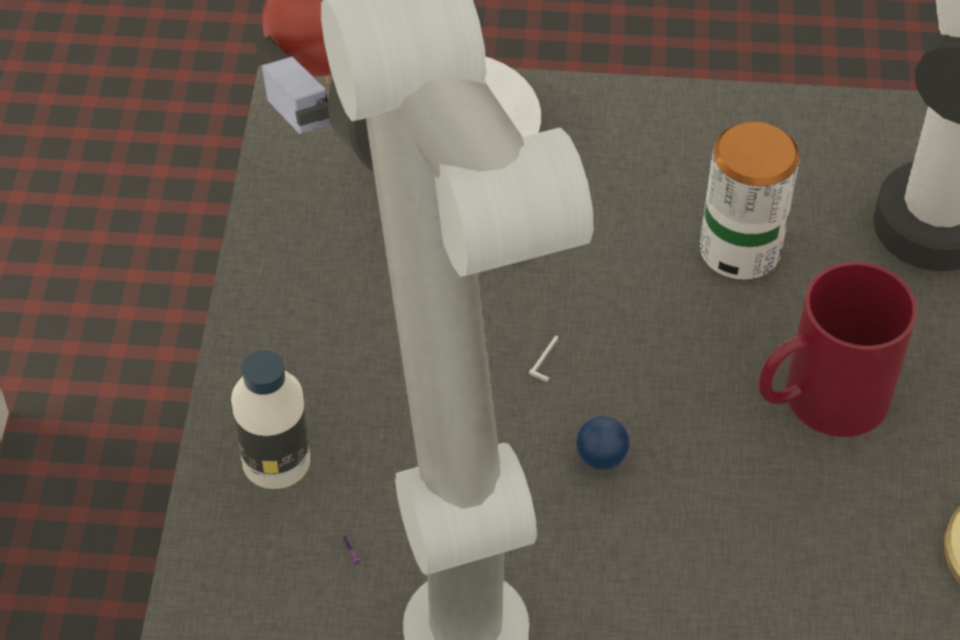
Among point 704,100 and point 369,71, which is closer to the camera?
point 369,71

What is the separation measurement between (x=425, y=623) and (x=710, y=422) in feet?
0.95

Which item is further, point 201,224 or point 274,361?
point 201,224

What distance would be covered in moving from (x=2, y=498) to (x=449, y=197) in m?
1.27

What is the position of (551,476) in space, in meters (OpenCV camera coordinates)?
(0.053, 0.117, 1.457)

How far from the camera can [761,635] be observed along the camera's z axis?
1.38 metres

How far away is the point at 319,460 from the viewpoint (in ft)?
4.81

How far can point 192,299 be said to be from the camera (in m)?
2.34

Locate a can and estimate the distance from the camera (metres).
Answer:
(748, 200), 1.492 metres

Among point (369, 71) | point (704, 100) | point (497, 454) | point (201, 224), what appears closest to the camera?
point (369, 71)

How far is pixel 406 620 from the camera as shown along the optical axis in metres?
1.34

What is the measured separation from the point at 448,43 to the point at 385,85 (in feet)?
0.13

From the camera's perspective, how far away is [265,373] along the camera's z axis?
136.8 centimetres

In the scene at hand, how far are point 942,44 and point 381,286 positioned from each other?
1.557 ft

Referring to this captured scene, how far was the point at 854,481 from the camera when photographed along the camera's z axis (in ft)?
4.77

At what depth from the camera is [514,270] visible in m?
1.58

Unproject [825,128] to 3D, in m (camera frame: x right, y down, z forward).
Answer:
(0.297, -0.164, 1.675)

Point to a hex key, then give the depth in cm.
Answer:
[542, 359], 151.9 cm

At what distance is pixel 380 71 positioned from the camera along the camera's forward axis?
1008 millimetres
